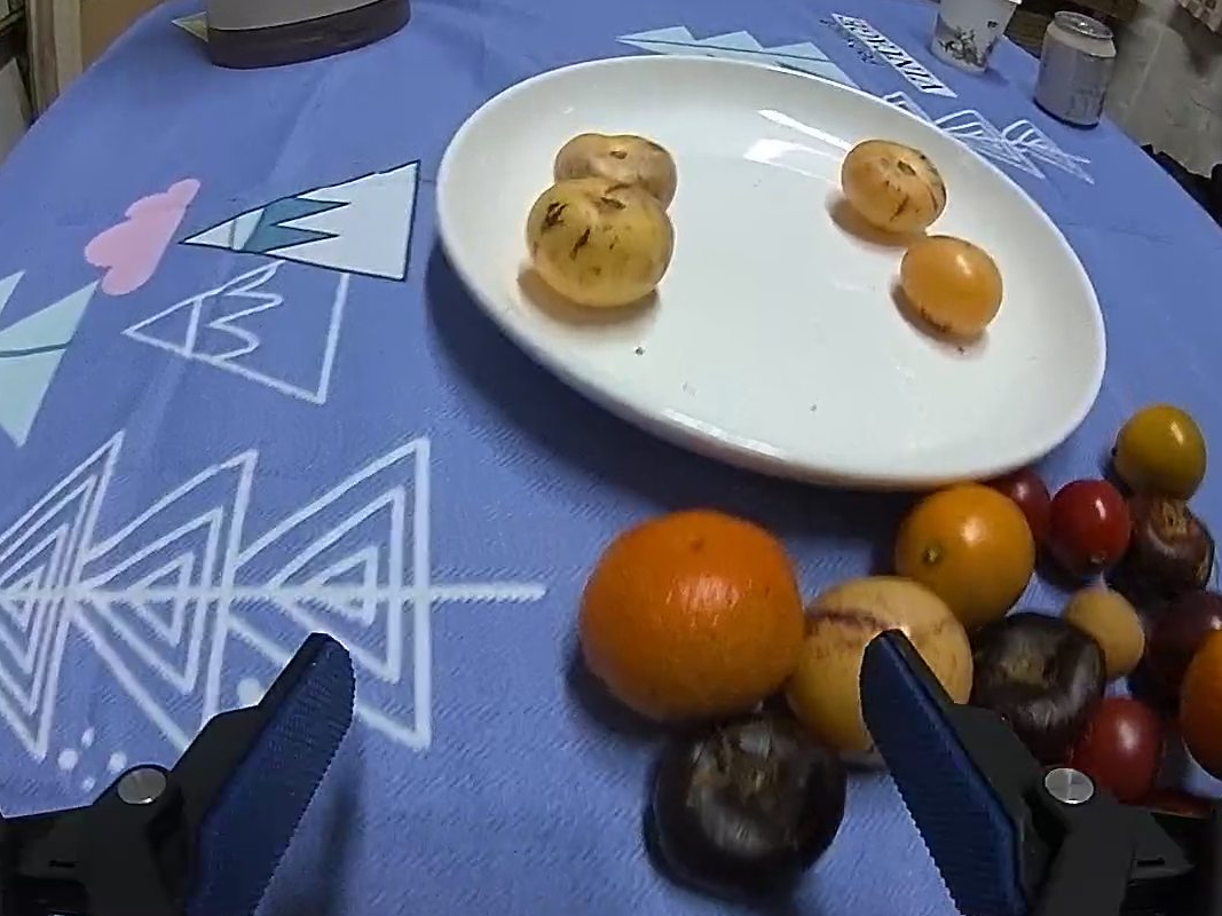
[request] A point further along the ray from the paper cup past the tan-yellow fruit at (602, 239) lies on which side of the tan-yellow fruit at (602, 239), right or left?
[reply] left
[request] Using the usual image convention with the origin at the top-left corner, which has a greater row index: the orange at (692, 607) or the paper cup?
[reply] the orange
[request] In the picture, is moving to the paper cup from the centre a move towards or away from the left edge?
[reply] away from
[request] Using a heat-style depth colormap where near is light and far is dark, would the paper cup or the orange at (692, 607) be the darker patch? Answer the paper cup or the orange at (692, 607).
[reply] the paper cup
